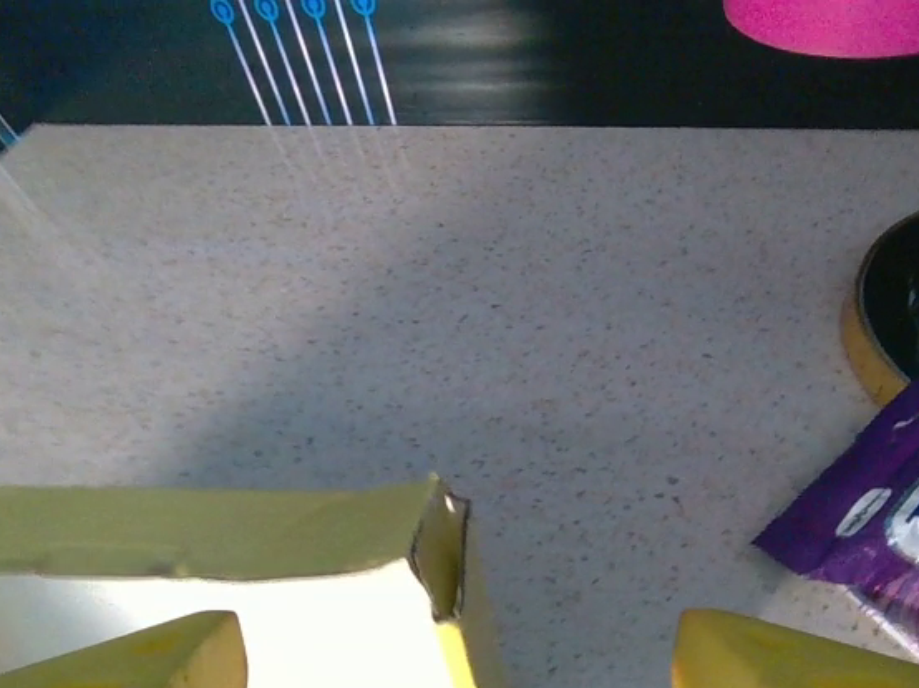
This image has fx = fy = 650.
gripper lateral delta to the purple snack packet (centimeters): right 14
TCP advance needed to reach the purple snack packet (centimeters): 11
